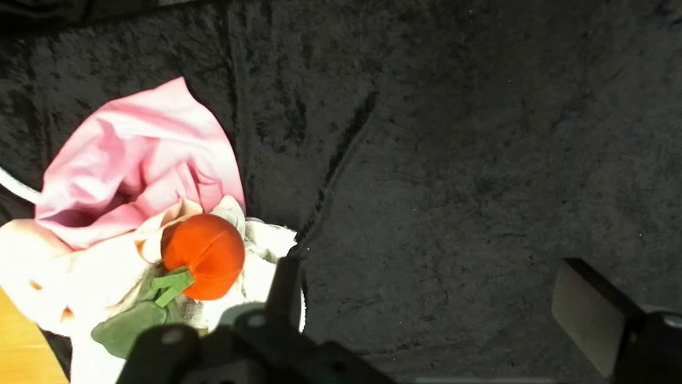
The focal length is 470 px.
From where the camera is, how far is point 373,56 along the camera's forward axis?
472 millimetres

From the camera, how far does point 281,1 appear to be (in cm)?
45.9

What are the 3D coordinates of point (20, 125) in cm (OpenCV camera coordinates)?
(-35.1, -7.3, 52.2)

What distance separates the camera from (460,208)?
52.6cm

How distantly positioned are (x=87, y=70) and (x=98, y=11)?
0.198 ft

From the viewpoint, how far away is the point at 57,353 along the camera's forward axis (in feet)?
2.093

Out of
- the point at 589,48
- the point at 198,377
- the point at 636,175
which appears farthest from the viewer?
the point at 636,175

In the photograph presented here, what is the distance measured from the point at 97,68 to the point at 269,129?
0.610 feet

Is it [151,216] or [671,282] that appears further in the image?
[671,282]

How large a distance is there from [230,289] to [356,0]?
0.997ft

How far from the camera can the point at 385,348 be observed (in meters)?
0.600

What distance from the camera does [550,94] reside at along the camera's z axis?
1.556 feet

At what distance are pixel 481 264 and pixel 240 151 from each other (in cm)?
30.2

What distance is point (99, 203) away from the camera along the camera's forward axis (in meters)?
0.465

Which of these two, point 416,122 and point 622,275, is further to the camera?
point 622,275

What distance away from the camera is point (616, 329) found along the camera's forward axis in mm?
125

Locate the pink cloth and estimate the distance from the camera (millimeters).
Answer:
(143,160), 503 millimeters

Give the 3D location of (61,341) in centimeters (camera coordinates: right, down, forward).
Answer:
(-37.4, 20.0, 62.8)

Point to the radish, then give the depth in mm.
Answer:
(205, 256), 439 mm
